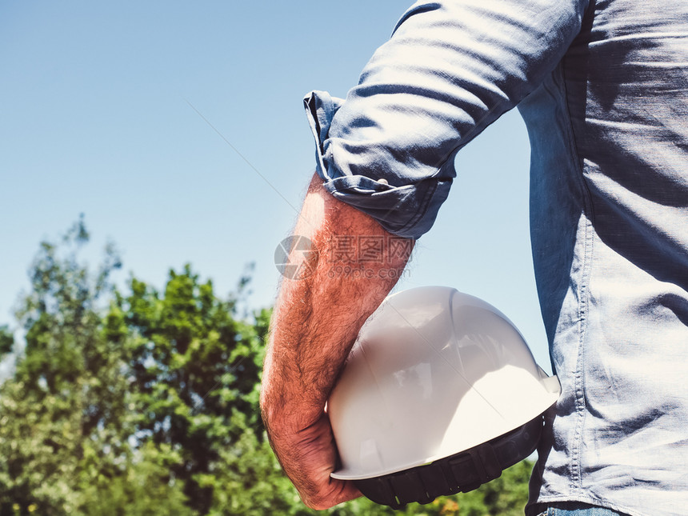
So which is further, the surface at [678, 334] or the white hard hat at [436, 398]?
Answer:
white hard hat at [436, 398]
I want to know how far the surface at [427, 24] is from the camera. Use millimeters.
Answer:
654
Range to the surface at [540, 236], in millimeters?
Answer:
791
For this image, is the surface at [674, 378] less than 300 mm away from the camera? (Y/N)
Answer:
N.
